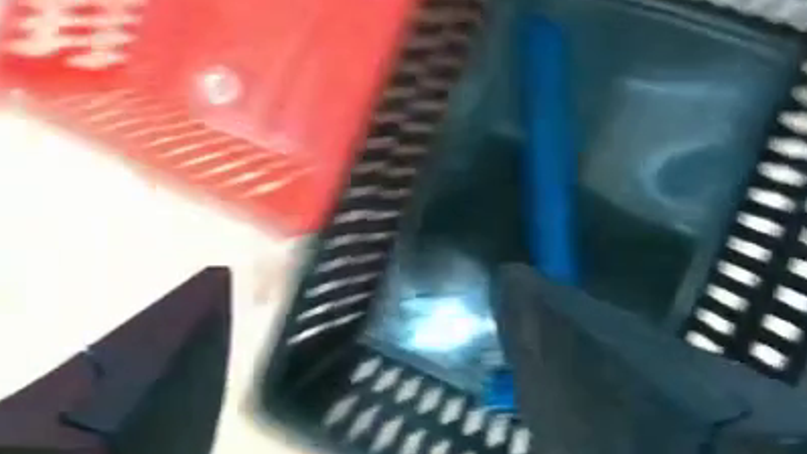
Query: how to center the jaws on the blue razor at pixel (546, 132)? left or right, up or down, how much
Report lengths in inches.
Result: 2.2 in to the right, 0.2 in up
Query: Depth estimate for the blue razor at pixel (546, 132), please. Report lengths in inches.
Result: roughly 7.4 in
